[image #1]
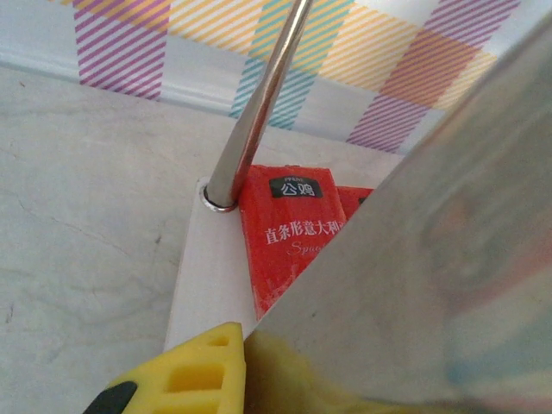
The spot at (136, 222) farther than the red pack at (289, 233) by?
The difference in camera distance, the spot at (136, 222) minus the red pack at (289, 233), is 70 mm.
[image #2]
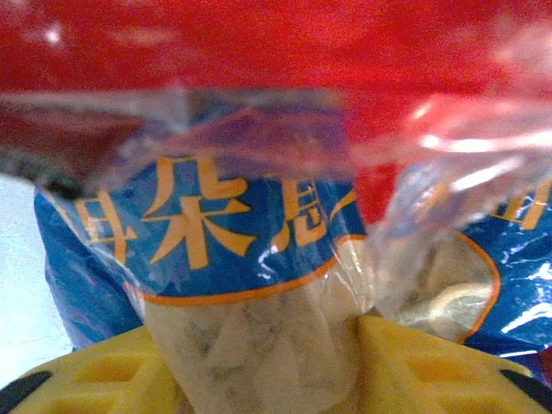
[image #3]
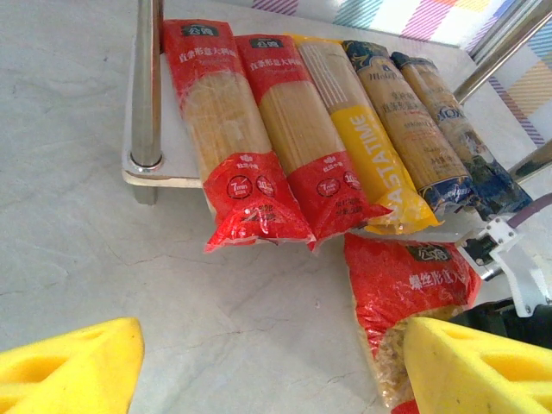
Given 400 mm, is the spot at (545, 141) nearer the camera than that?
No.
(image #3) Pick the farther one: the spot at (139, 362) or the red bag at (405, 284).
Of the spot at (139, 362) and the red bag at (405, 284), the one sitting further away is the red bag at (405, 284).
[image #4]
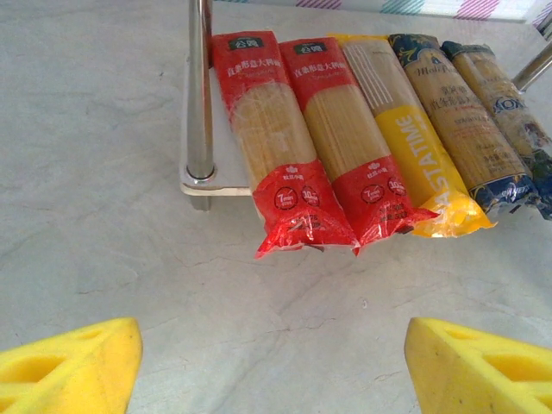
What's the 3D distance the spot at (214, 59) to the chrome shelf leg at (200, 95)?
Straight-line distance, the spot at (214, 59) to the chrome shelf leg at (200, 95): 177 mm.
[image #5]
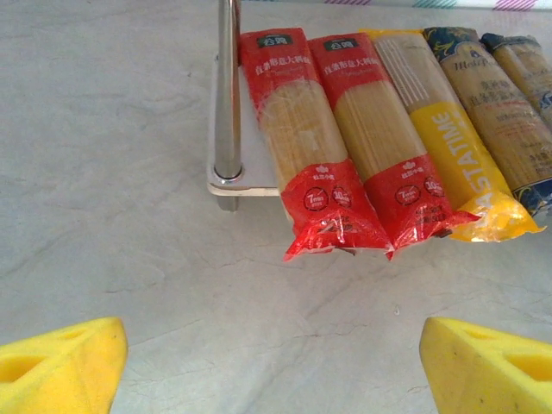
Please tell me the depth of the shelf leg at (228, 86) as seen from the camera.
The shelf leg at (228, 86) sits 221 mm from the camera.
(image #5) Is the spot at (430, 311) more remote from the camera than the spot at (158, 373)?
Yes.
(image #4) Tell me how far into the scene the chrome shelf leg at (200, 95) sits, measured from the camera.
The estimated depth of the chrome shelf leg at (200, 95) from the camera is 233 mm.
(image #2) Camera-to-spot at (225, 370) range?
From where the picture was taken, the spot at (225, 370) is about 66 mm away.
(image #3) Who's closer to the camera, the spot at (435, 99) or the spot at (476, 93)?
From the camera's viewpoint, the closer of the spot at (435, 99) and the spot at (476, 93) is the spot at (435, 99).
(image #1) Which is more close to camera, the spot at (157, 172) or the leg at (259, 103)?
Measured from the camera, the closer of the spot at (157, 172) and the leg at (259, 103) is the leg at (259, 103).
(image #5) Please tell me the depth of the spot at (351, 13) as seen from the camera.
The z-distance from the camera to the spot at (351, 13) is 595 mm.
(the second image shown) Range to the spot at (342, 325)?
From the lens, the spot at (342, 325) is about 78 mm away.
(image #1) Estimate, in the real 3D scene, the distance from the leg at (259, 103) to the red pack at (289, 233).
Measured point to point, the leg at (259, 103) and the red pack at (289, 233) are 86 mm apart.
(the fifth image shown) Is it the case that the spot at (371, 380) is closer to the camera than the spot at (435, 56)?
Yes.
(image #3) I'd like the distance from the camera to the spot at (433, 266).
The range from the camera to the spot at (433, 266) is 346 mm.
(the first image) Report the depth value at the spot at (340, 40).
The range from the camera to the spot at (340, 40) is 372 mm.
